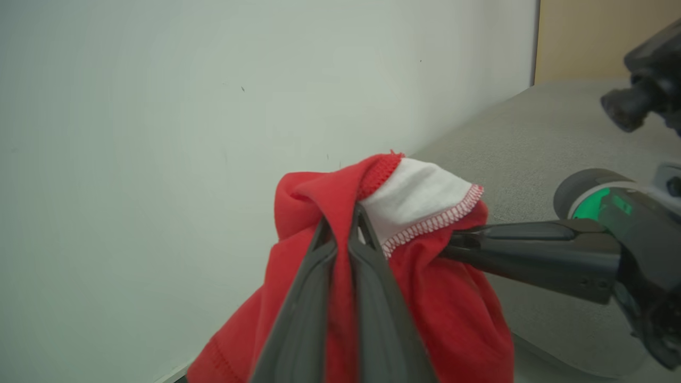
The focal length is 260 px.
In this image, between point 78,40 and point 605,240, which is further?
point 78,40

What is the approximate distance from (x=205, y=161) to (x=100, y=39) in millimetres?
244

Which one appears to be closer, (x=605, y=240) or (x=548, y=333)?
(x=605, y=240)

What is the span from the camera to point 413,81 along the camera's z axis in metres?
0.802

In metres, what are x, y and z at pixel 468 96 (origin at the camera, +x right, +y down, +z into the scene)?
(0.496, -0.419, 1.003)

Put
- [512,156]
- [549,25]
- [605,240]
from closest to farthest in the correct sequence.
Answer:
[605,240], [512,156], [549,25]

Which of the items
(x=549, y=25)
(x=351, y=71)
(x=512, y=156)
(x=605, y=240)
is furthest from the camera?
(x=549, y=25)

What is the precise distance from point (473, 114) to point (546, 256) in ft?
3.613

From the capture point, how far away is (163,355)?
0.556 m

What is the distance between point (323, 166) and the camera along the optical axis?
688mm

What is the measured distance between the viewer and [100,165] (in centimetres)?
41.4

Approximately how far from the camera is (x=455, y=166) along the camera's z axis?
563mm

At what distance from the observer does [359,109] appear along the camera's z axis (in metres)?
0.708

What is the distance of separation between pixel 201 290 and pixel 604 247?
2.169 feet

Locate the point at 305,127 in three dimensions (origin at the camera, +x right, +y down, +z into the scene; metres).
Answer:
(-0.091, -0.183, 0.625)

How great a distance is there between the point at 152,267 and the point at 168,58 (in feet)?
1.300

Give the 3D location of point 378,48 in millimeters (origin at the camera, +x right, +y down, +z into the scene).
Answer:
(96, -416, 687)

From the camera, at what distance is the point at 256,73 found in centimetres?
52.6

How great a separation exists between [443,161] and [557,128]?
0.281 m

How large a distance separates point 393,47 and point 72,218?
82.1cm

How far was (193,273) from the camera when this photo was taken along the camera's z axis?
1.822ft

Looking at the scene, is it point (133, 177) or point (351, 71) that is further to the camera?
point (351, 71)

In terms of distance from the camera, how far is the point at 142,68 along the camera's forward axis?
0.414 meters
